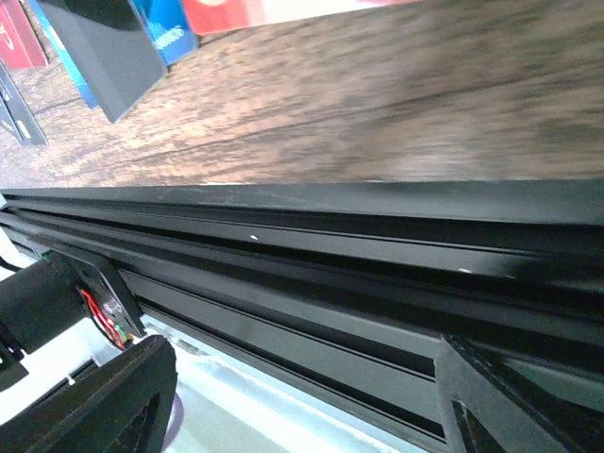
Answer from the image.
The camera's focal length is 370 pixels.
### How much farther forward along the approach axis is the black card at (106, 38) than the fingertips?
about 6.4 cm

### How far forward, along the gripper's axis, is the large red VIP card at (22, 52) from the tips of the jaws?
about 11.4 cm

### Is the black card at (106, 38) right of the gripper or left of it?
left

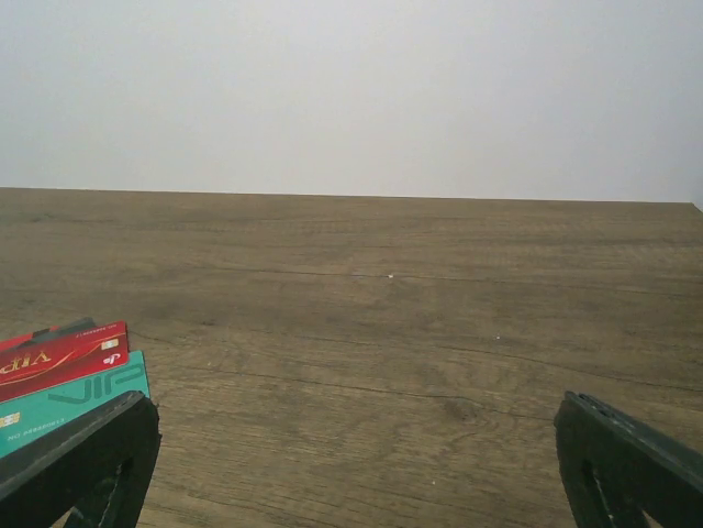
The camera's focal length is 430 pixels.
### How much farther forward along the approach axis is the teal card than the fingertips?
about 11.7 cm

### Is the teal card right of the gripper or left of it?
left

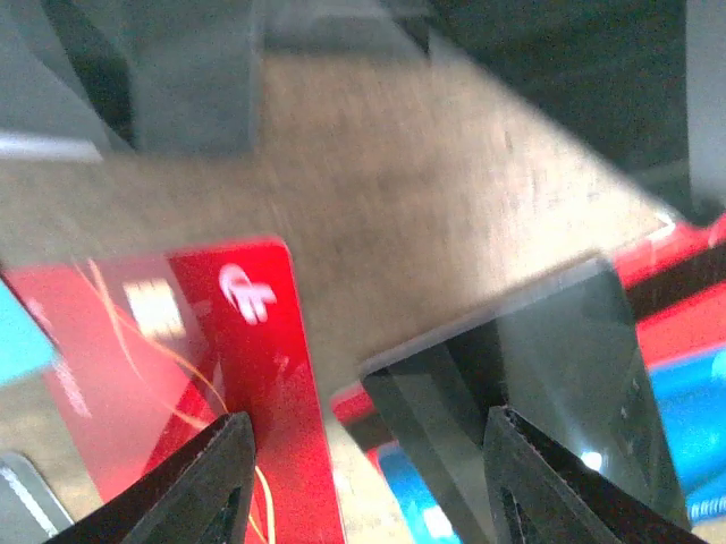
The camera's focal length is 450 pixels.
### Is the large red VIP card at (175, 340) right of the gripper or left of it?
left

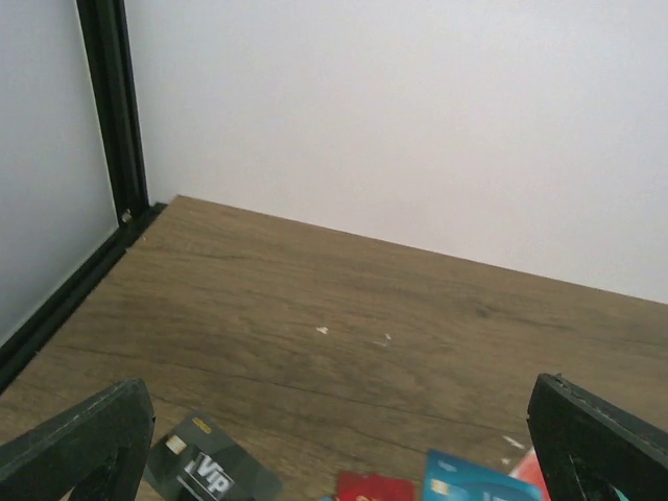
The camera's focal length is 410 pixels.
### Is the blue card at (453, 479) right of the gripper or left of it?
right

